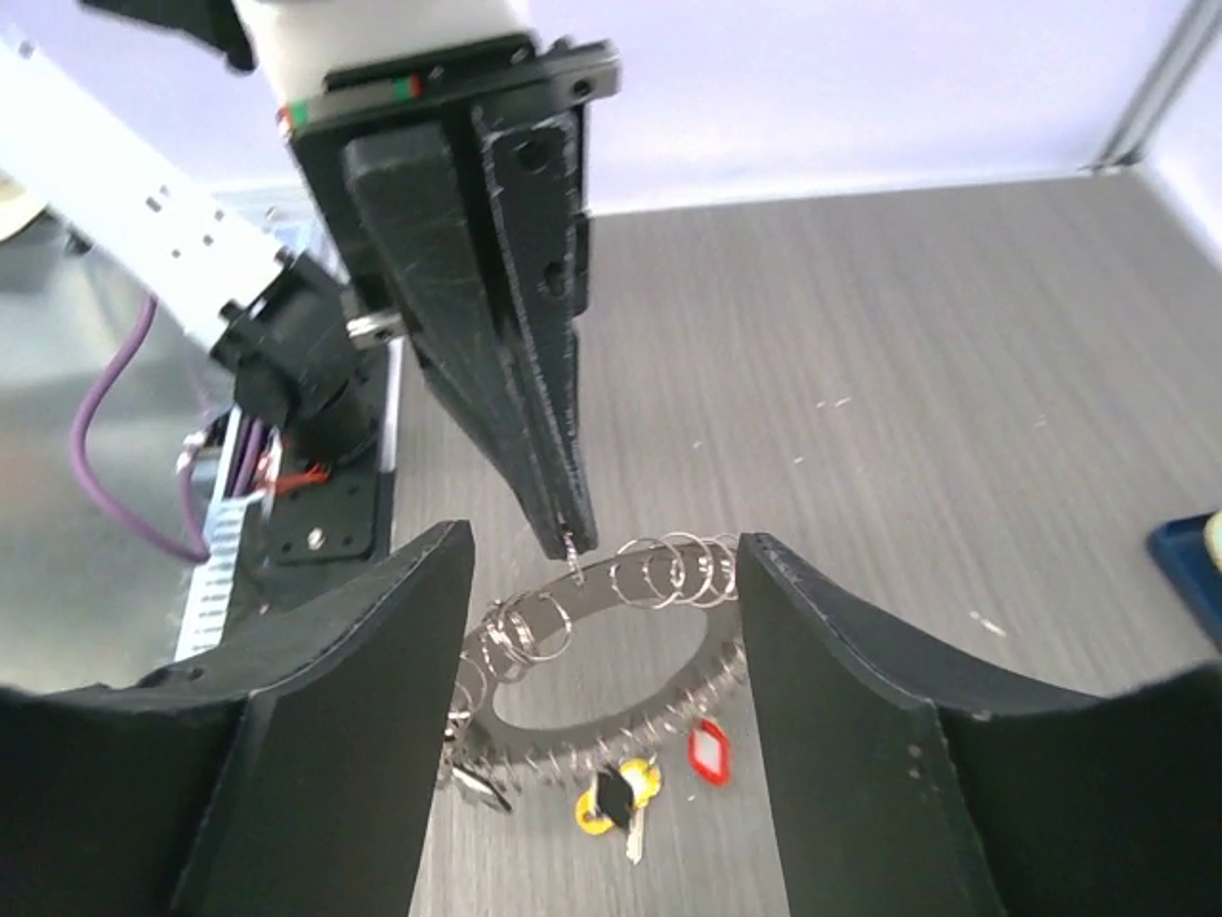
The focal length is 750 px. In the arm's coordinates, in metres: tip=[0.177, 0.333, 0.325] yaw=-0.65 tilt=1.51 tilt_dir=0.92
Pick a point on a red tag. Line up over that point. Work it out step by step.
Red tag: at (707, 744)
Spot straight below the gripper: (604, 836)
Gap right in the image ~ 0.058 m
Gap up in the image ~ 0.046 m
Image right, in the arm's axes = (cos(yaw), sin(yaw)) = (cos(-0.65), sin(-0.65)) = (0.796, -0.605)
Image up, in the arm's axes = (-sin(yaw), cos(yaw)) = (0.605, 0.796)
Move = gap right * image right + gap up * image up = 0.058 * (0.796, -0.605) + 0.046 * (0.605, 0.796) = (0.074, 0.002) m
Target = tip + move = (0.177, 0.333) + (0.074, 0.002) = (0.251, 0.335) m
Distance to move = sqrt(0.074**2 + 0.002**2) = 0.074 m
Lined up to begin with (within 0.02 m)? 0.074 >= 0.02, so no
